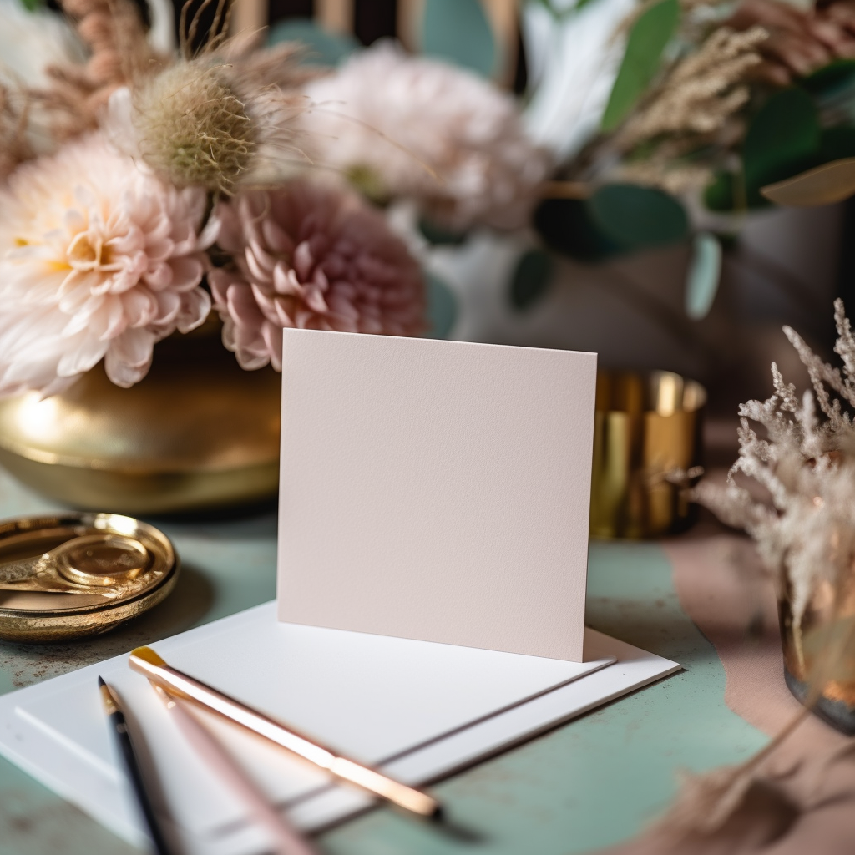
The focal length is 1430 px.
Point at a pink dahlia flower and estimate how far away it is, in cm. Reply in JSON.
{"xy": [310, 270], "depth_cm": 61.1}
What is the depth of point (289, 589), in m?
0.55
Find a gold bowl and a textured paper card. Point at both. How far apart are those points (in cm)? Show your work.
Gold bowl: at (643, 452), depth ≈ 63.5 cm
Textured paper card: at (436, 491), depth ≈ 53.3 cm
Difference across the image ≈ 9.3 cm
Depth difference = 63.5 - 53.3 = 10.2 cm
Distance = √(difference across the image² + depth difference²) = √(9.3² + 10.2²) = 13.8 cm
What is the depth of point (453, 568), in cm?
53.5
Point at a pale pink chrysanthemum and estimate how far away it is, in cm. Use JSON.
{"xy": [426, 138], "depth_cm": 77.6}
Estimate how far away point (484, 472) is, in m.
0.53
